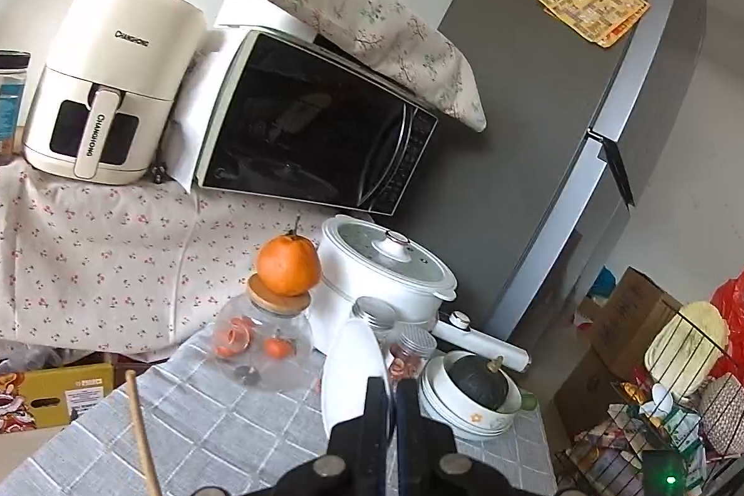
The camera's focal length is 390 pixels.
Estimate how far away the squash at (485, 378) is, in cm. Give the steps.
Real size ≈ 9.3 cm
Endpoints: (463, 356), (506, 399)
Size in pixels = √((506 − 463)² + (399 − 356)²) = 61 px
Distance from the camera = focal length × real size / size in pixels = 390 × 9.3 / 61 = 59.5 cm
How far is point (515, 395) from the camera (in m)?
0.597
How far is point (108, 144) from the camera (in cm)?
39.4
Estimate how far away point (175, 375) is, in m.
0.416
